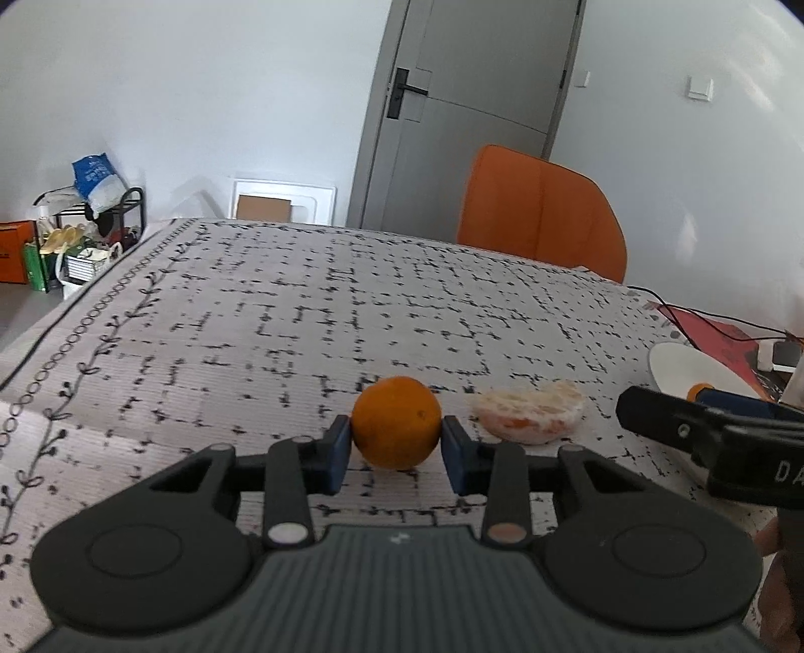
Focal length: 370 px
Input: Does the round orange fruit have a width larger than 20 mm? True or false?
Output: True
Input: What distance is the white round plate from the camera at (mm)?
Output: 282 mm
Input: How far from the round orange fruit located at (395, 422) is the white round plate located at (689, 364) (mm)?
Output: 319 mm
